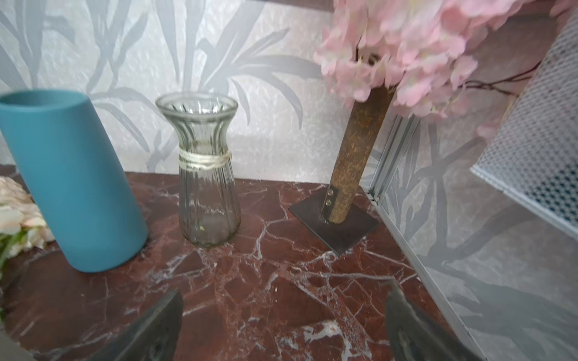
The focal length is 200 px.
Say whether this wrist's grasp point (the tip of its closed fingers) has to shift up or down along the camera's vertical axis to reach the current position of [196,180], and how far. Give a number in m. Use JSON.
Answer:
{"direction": "up", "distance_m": 0.053}

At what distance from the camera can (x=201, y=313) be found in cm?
26.7

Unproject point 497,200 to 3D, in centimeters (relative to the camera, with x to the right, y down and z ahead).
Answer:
(32.8, 2.6, 30.9)

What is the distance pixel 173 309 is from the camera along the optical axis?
8.7 cm

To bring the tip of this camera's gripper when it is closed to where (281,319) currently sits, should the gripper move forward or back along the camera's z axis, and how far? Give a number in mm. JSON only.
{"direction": "forward", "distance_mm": 177}

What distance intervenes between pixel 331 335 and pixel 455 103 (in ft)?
1.100

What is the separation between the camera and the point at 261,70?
0.433m

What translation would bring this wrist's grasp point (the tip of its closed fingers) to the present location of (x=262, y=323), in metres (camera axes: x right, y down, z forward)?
(-0.027, 0.122, 0.171)

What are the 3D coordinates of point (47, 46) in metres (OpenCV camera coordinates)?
(-0.446, -0.241, 0.385)

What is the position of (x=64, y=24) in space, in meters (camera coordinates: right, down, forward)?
(-0.399, -0.270, 0.371)

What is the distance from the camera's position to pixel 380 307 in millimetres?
301

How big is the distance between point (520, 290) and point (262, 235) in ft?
1.250

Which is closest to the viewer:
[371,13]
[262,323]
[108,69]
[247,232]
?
[371,13]

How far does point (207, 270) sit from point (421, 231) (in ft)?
1.448

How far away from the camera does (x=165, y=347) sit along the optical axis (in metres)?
0.082

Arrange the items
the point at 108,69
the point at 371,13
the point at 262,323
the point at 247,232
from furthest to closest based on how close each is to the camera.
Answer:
the point at 108,69 → the point at 247,232 → the point at 262,323 → the point at 371,13

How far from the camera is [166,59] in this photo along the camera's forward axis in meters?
0.411

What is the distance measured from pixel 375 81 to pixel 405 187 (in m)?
0.350

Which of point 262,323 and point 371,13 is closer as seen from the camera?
point 371,13

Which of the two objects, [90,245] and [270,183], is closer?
[90,245]

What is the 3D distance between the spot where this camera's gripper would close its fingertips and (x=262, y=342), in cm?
20.5

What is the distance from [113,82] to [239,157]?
11.63 inches

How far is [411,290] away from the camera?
0.328 meters

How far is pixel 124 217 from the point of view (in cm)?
28.2

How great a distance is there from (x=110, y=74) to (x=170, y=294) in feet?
1.688

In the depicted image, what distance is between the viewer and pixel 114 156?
0.858 ft
